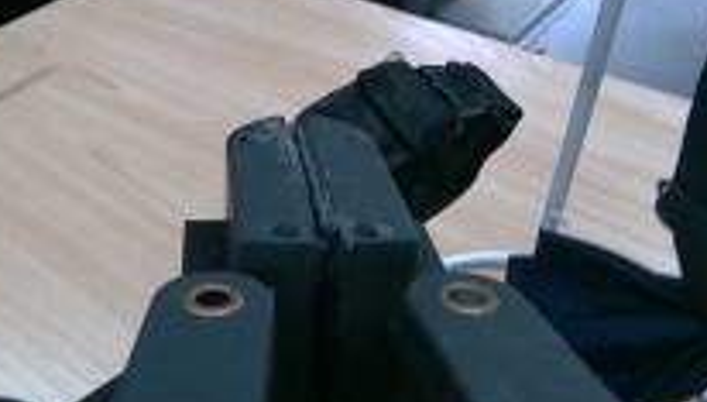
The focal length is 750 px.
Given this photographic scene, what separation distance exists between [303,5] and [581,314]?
1.278 ft

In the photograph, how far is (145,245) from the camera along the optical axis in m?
0.34

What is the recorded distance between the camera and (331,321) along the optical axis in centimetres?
8.3

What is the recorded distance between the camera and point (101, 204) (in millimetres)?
363

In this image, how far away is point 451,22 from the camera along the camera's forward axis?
1.88 metres

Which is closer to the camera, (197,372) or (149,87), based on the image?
(197,372)

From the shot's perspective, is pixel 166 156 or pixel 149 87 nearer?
pixel 166 156

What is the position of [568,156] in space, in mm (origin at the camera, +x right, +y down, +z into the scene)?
(63, -14, 234)

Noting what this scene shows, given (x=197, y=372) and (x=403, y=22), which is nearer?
(x=197, y=372)

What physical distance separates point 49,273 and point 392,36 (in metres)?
0.29

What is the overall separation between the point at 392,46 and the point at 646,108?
0.510 feet

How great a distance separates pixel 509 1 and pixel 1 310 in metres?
1.85

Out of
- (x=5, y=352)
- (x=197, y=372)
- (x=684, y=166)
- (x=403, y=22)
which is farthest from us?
(x=403, y=22)

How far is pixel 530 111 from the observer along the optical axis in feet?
1.48

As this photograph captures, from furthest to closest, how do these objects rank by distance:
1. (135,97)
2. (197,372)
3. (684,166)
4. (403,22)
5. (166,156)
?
(403,22)
(135,97)
(166,156)
(684,166)
(197,372)

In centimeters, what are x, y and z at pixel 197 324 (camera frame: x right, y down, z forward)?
(-1.4, 1.1, 6.7)

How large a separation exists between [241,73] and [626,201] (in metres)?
0.23

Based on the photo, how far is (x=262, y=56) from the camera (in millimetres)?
480

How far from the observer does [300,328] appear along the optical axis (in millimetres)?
82

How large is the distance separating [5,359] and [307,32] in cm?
30.2

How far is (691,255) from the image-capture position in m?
0.17

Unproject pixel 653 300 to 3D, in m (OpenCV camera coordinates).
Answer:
(0.069, 0.023, 0.189)

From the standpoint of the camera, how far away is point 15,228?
346mm
